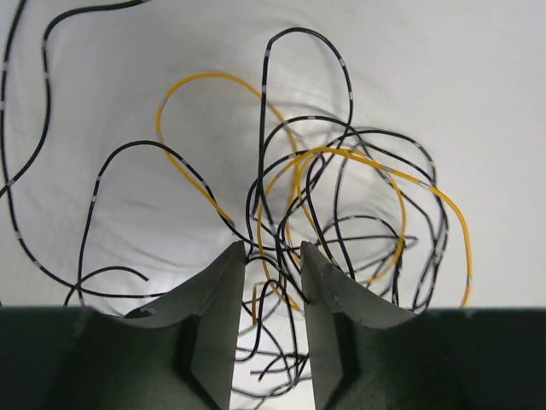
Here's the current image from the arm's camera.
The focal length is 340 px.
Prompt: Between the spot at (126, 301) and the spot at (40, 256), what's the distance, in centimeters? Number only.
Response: 4.4

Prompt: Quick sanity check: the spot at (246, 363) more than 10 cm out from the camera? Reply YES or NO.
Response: YES

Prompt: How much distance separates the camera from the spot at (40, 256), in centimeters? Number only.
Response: 15.0

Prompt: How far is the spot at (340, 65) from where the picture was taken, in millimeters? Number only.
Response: 133

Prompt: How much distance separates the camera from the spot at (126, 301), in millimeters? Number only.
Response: 169

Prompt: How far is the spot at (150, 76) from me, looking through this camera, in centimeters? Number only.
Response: 12.5

